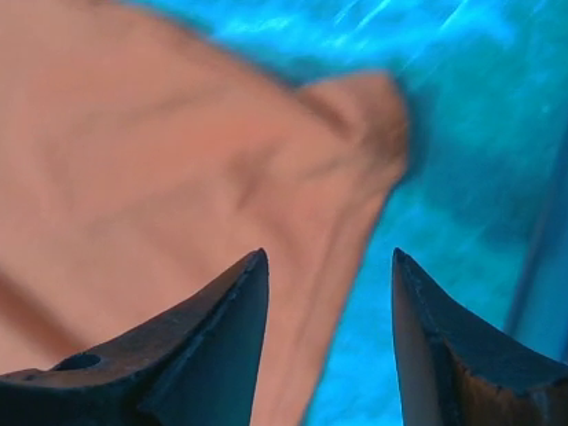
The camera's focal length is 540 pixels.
Which one is farther, camera-wise: the point at (x=257, y=330) or the point at (x=497, y=161)?
Of the point at (x=257, y=330) and the point at (x=497, y=161), the camera is farther from the point at (x=497, y=161).
Need to know if the point at (x=428, y=106) is further from the camera than the point at (x=271, y=301).
No
What depth does the camera see the point at (x=458, y=73) at in millimeters? A rough figure will do.
The picture puts the point at (x=458, y=73) at a depth of 176 mm.
How far off is the point at (x=52, y=37) from whoever took this picture in millimeters? A rough figure will do.
The distance from the camera to the point at (x=52, y=37) is 199 mm.
Is the point at (x=117, y=259) less than 100 mm away from where the picture was taken?
No
The point at (x=257, y=330) is how far from the point at (x=428, y=106) in millimeters? A rough figure will do.
Measured point to point, the point at (x=428, y=106) and the point at (x=257, y=330) are 99 mm apart.
If I drew a straight line from the point at (x=271, y=301) to the point at (x=52, y=37), how long would it be in millimeters? A rough figure will do.
The point at (x=271, y=301) and the point at (x=52, y=37) sit about 128 mm from each other.
